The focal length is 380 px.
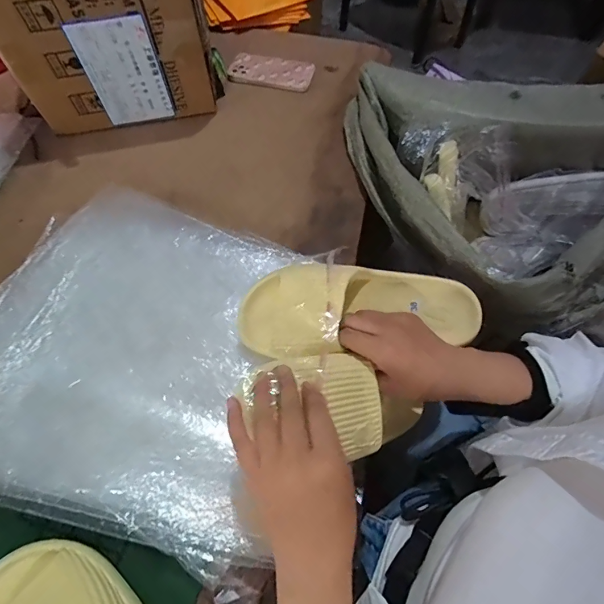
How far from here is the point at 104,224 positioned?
0.508m

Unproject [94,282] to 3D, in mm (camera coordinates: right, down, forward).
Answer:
(-263, -25, 479)

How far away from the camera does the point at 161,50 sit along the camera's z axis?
56.5 centimetres

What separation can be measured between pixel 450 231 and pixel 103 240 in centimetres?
44.0

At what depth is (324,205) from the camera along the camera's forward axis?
58.4cm

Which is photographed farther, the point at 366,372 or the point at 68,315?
the point at 68,315

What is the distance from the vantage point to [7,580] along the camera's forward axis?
341 millimetres

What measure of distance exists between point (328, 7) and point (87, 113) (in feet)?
5.091

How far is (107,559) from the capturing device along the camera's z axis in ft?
1.193

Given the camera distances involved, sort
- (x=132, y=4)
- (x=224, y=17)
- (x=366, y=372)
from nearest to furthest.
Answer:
(x=366, y=372) → (x=132, y=4) → (x=224, y=17)

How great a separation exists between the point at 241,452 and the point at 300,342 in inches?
4.89

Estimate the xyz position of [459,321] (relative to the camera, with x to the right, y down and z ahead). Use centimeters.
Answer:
(16.6, 2.0, 39.8)

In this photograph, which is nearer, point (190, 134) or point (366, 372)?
point (366, 372)

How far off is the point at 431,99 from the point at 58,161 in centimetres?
59.3

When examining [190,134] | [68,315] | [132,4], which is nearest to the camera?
[68,315]

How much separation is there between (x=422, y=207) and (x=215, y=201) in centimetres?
32.4

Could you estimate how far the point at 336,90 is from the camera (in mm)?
694

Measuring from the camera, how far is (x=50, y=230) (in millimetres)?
514

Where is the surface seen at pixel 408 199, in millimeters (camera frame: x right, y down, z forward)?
(140, -134, 496)

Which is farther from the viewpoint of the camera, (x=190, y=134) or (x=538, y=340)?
(x=190, y=134)

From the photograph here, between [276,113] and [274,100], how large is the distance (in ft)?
0.082

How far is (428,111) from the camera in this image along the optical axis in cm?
58.5

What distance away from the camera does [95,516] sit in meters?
0.340
